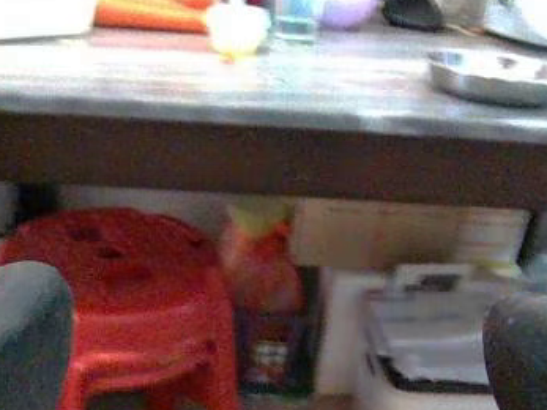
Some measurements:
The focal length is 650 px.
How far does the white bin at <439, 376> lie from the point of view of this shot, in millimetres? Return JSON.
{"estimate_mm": 1010}
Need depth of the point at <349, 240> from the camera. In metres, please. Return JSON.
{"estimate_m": 1.172}
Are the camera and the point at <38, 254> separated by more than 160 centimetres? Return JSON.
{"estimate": false}
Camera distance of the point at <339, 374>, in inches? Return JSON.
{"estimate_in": 50.0}
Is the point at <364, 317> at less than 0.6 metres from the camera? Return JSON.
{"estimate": false}
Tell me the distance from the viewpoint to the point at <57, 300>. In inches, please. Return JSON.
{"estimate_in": 3.5}
